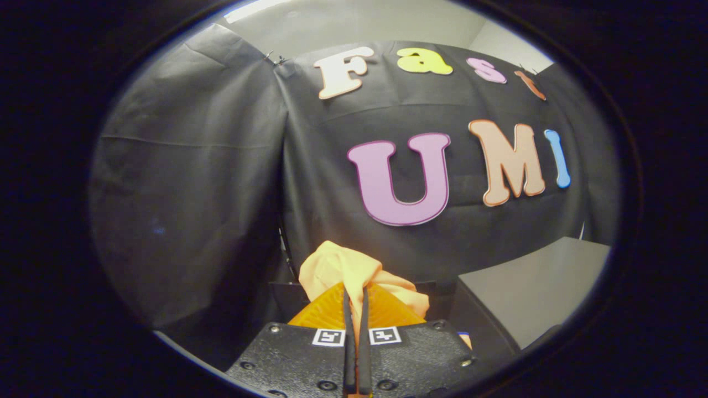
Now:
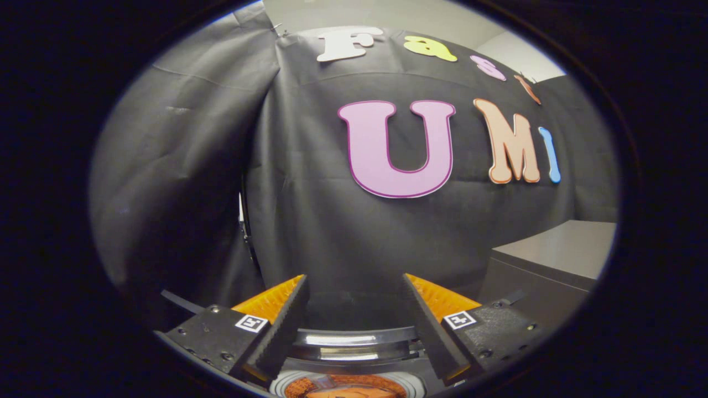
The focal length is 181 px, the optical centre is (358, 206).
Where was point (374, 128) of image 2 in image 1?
[378, 168]
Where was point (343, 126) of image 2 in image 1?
[353, 167]
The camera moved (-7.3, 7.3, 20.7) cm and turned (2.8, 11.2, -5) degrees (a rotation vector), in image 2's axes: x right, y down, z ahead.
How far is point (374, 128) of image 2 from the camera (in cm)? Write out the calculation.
In image 1: (378, 168)
Lens distortion: too large to triangulate
Depth by eye ≈ 33.1 cm
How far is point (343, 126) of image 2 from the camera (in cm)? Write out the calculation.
In image 1: (353, 167)
Lens distortion: too large to triangulate
Depth by eye ≈ 33.9 cm
